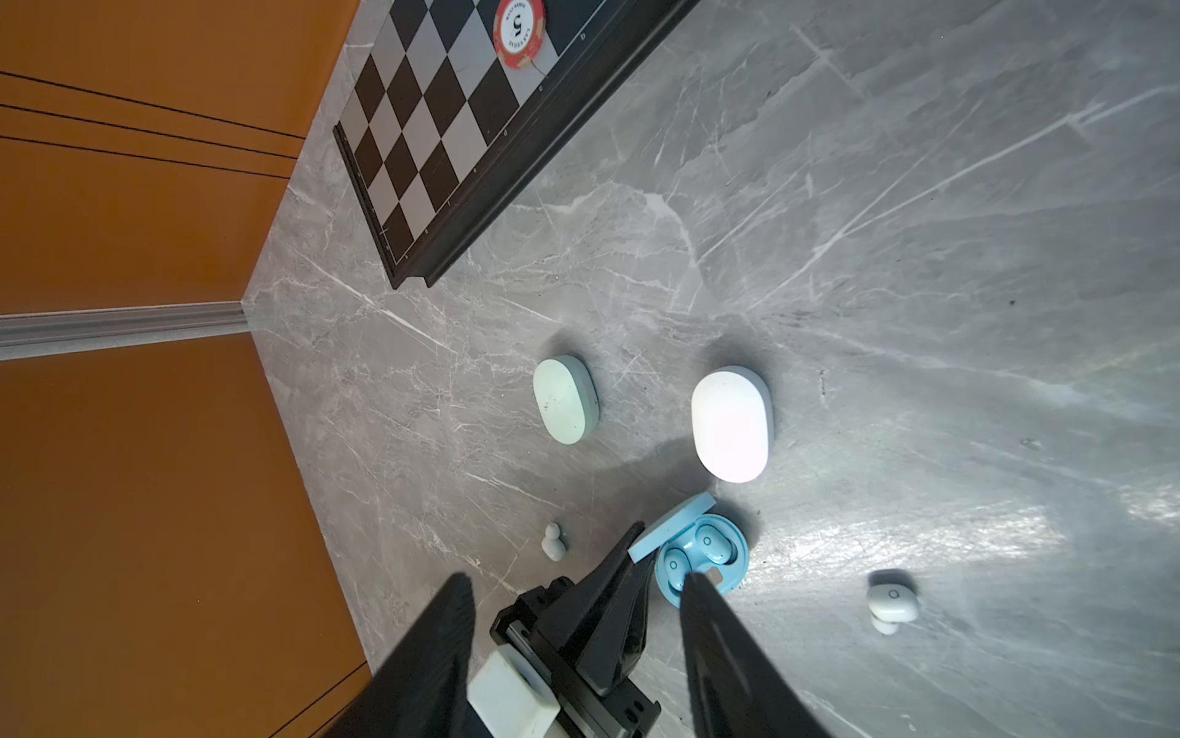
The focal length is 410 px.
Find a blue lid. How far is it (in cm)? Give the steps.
Location: (682, 516)
Edge pixels: (630, 554), (711, 495)
Apparent size = sqrt((711 - 630)^2 + (554 - 495)^2) = 100 px
Physical size ≈ 5.7 cm
Distance from the camera = focal length * physical size / apparent size = 410 * 5.7 / 100 = 23.4 cm
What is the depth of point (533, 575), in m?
0.381
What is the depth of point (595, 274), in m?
0.290
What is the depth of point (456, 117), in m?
0.292
